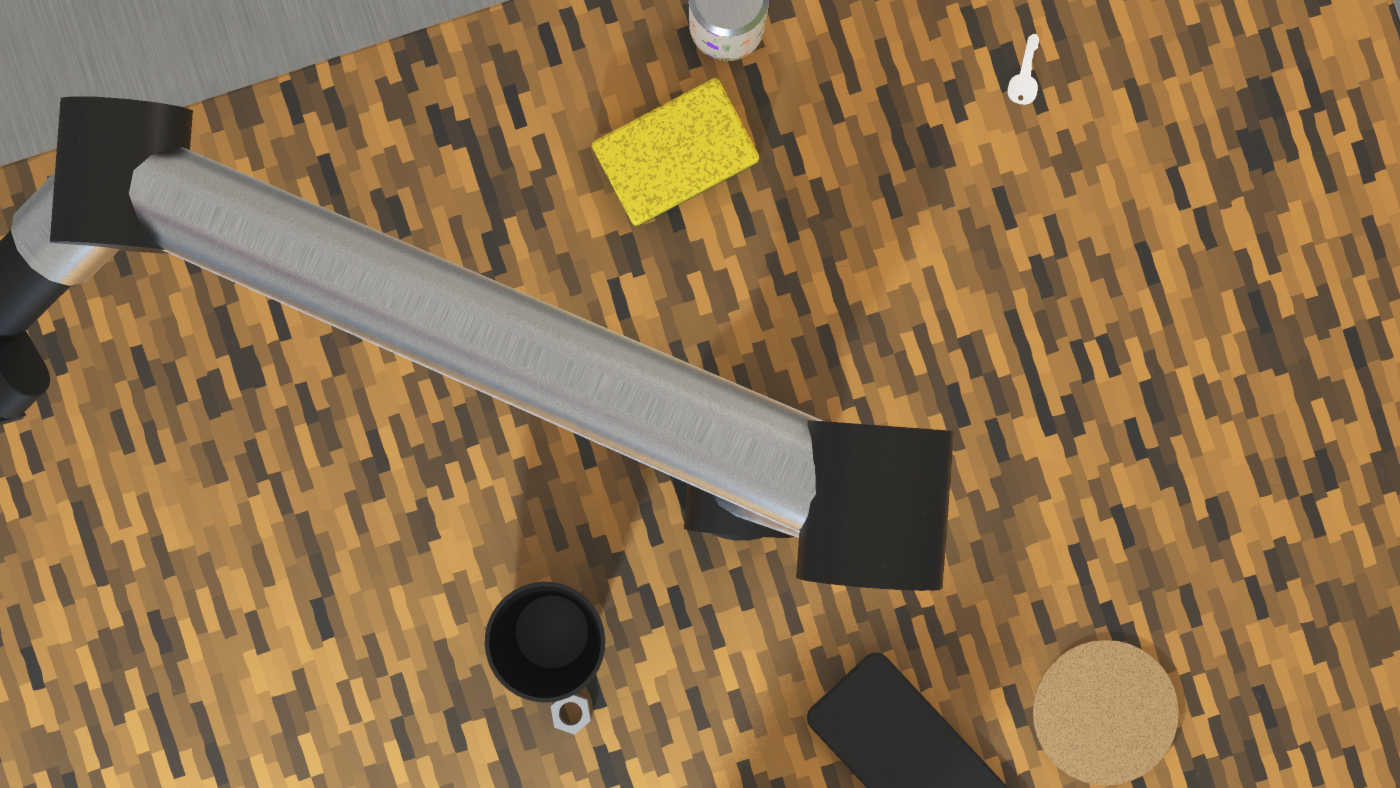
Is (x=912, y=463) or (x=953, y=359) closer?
(x=912, y=463)

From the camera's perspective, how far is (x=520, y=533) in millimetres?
1880

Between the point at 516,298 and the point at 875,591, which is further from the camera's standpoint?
the point at 875,591

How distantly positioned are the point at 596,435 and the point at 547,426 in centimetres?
51.4

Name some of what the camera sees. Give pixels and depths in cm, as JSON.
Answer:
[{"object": "key", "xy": [1024, 78], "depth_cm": 187.9}, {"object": "coaster", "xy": [1105, 712], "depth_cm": 187.5}]

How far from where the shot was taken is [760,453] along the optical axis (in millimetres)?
1328

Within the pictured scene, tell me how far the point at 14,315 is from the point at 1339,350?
910mm

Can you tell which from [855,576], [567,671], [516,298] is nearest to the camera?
[855,576]

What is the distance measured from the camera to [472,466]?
1880 mm

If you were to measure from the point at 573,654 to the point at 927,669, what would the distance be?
249 mm

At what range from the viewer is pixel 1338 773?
6.165ft

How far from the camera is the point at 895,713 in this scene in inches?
73.67

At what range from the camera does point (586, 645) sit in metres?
1.870

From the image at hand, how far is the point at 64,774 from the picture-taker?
73.98 inches

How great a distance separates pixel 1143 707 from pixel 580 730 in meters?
0.395

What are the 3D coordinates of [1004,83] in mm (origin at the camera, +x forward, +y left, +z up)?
(1882, -214, 218)

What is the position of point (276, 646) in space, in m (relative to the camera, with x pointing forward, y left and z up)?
(1.880, 0.297, -0.177)

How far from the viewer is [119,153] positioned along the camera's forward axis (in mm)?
1447
